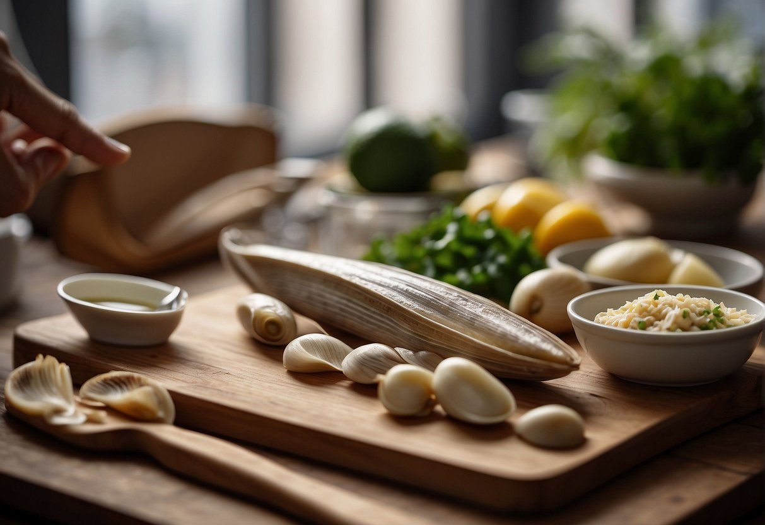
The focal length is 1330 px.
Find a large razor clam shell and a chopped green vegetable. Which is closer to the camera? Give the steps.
Large razor clam shell: pixel (401, 308), depth ~ 75.8 cm
Chopped green vegetable: pixel (463, 253), depth ~ 86.5 cm
Comparison: 75.8 < 86.5
Closer: large razor clam shell
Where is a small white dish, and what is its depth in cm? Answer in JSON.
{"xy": [122, 308], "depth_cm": 80.1}
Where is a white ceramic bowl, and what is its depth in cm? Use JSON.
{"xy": [672, 197], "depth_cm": 112.4}
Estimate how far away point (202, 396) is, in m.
0.71
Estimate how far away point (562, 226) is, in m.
0.97
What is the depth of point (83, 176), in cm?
96.4
